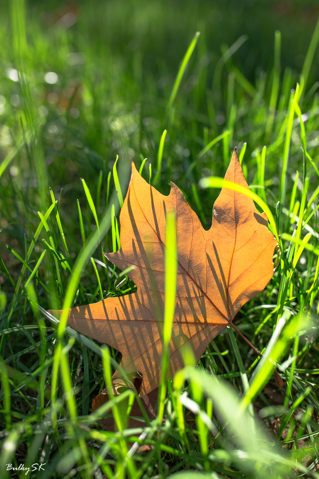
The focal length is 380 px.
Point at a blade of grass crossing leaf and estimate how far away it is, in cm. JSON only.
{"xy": [169, 299], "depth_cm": 15.8}
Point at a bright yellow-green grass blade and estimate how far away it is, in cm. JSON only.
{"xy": [182, 70], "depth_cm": 31.2}
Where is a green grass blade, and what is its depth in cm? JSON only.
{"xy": [287, 145], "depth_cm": 27.5}
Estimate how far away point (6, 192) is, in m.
0.357
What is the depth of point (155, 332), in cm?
20.3
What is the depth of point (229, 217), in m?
0.211
